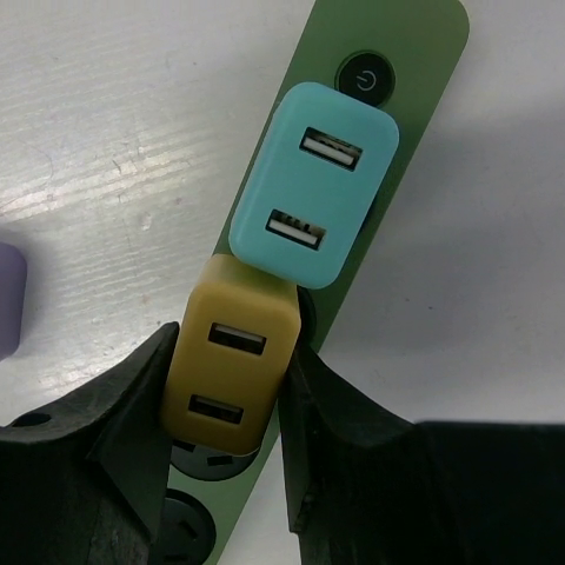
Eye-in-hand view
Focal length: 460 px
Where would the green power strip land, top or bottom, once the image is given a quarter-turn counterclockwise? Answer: top
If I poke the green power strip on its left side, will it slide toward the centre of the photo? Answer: no
